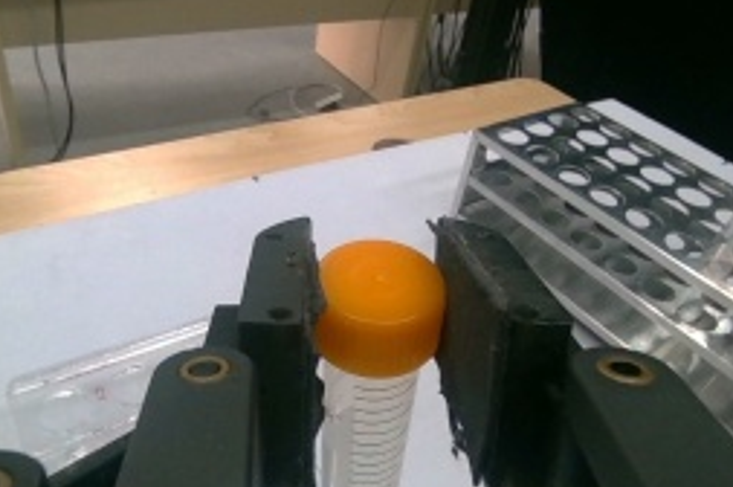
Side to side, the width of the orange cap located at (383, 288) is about 0.6 inches.
